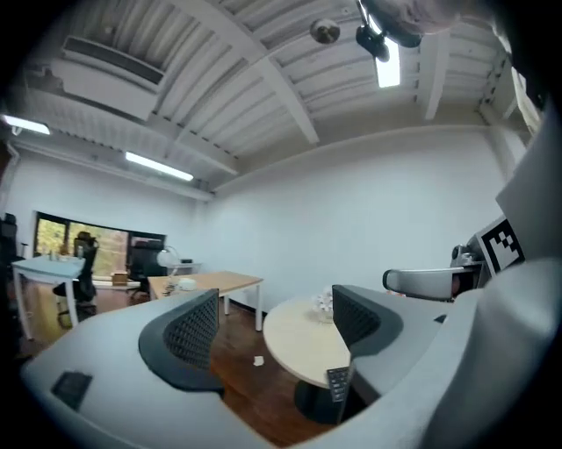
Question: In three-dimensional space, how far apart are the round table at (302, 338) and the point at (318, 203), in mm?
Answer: 1613 mm

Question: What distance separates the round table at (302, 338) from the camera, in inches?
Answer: 20.0 in

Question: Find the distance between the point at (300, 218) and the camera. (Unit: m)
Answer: 1.921 m

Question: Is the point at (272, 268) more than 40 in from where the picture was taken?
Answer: yes

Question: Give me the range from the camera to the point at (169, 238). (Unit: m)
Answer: 2.787 m

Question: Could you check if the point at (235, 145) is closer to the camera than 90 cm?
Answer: no

